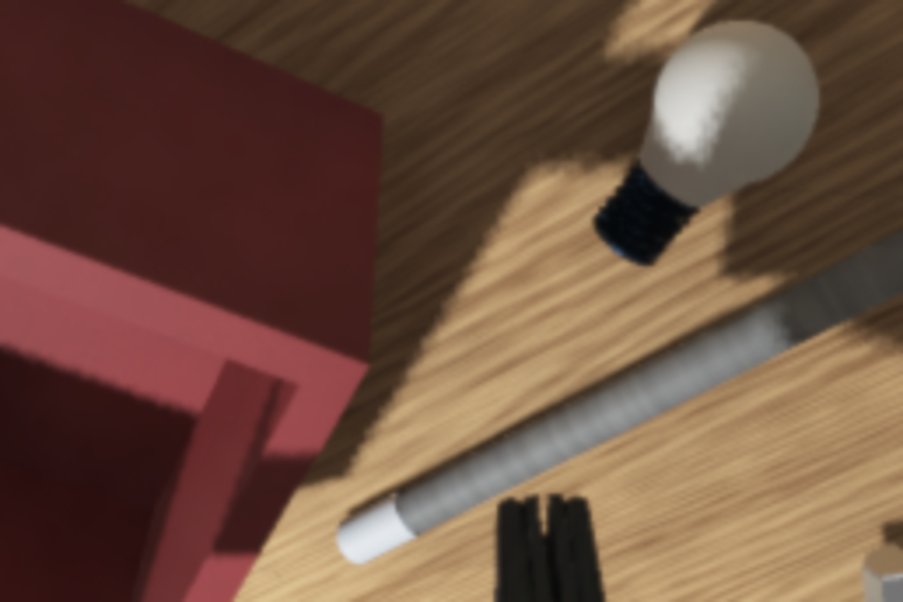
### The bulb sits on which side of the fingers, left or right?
right

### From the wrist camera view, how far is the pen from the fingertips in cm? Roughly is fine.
about 6 cm

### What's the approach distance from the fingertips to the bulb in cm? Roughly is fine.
about 4 cm

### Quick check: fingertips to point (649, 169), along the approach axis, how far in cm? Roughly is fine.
about 4 cm

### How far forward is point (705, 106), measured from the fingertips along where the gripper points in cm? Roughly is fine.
about 4 cm

